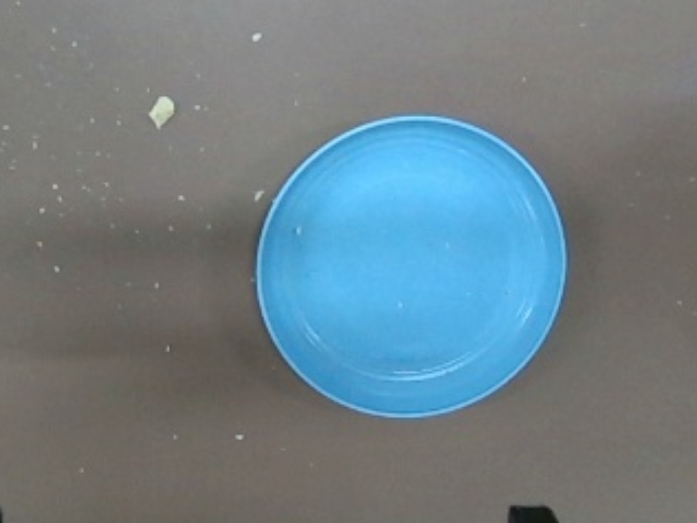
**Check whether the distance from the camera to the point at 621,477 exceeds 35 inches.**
no

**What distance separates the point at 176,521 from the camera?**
601 millimeters

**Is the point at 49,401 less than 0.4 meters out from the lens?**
no

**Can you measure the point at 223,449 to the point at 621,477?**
283 millimeters

